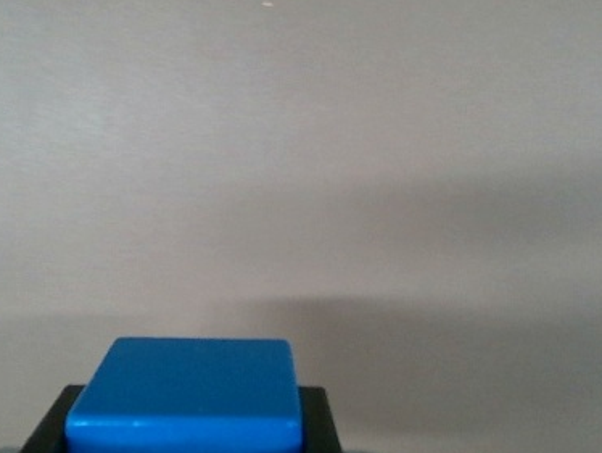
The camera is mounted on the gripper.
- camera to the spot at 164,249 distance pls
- The depth is 26.1 cm.
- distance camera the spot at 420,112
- Looks like 25.4 cm.
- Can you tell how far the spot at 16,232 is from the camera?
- Somewhere near 26.1 cm.
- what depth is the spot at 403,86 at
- Maybe 25.3 cm.
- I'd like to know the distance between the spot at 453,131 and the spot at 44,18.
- I get 17.6 cm.
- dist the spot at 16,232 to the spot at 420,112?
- That's roughly 17.8 cm.
